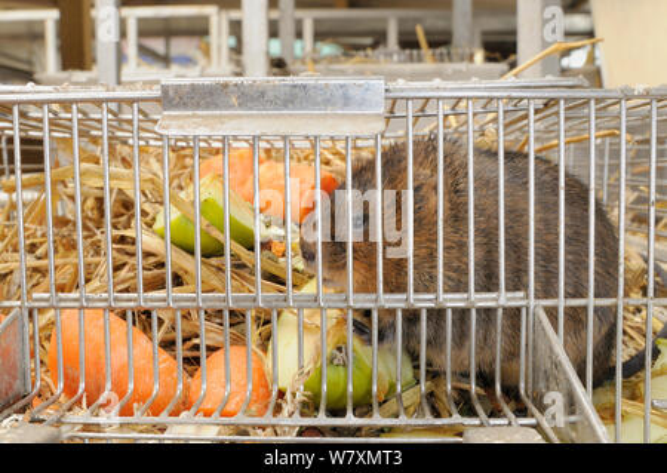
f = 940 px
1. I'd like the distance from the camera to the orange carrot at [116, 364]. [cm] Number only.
41.8
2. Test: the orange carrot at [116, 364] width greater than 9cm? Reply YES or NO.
NO.
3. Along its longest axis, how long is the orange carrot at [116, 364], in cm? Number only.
6.6
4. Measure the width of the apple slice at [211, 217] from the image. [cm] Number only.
3.8
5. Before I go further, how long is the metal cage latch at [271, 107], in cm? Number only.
8.8
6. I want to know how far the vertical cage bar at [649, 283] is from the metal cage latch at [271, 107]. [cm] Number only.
17.5
